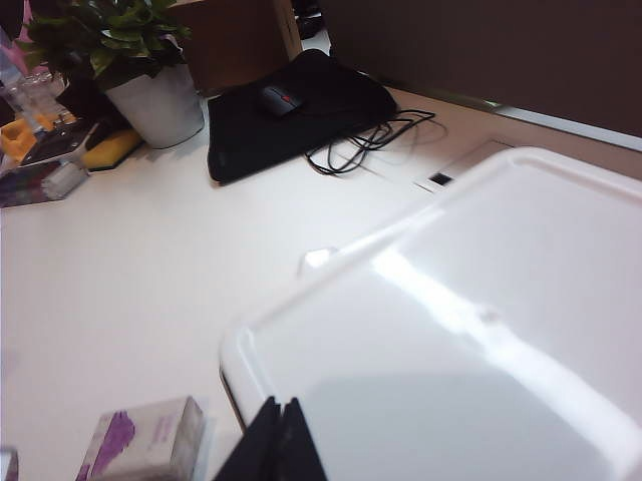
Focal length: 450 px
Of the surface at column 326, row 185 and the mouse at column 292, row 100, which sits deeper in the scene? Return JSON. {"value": "mouse at column 292, row 100"}
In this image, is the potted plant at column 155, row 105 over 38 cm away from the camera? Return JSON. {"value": true}
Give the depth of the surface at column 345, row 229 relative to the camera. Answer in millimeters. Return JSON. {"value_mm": 483}
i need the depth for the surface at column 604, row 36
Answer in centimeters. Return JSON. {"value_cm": 39.3}
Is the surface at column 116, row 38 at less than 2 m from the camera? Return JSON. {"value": true}
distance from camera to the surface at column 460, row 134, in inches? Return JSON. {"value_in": 22.1}
